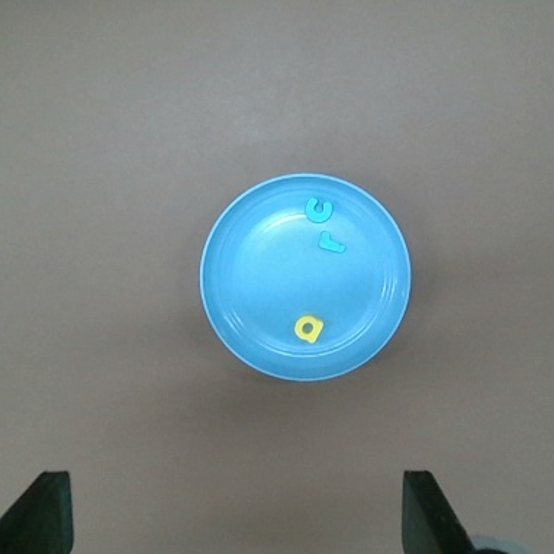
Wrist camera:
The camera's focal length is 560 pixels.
As the gripper's camera sees it, which way, up or down, to aim at the blue plate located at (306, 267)?
[1] down [2] up
Answer:
[2]
Horizontally speaking, is the blue plate right of the tool tip?
[1] Yes [2] No
Answer:
[1]
What's the forward offset of the blue plate from the fingertips along the tool axis?
[1] 0.85 metres [2] 1.26 metres [3] 0.39 metres [4] 0.57 metres
Answer:
[3]
